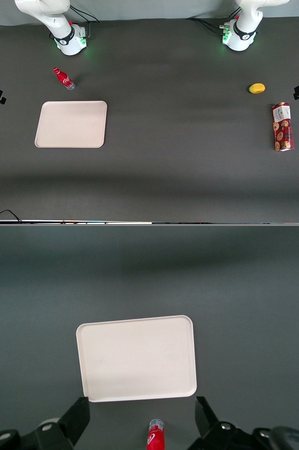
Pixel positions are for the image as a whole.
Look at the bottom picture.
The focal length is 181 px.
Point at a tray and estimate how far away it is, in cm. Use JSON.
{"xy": [136, 358], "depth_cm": 59.9}
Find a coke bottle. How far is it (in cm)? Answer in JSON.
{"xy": [155, 438], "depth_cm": 51.6}
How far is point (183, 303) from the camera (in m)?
0.577
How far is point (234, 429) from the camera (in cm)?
9.1
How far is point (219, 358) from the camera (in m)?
0.589
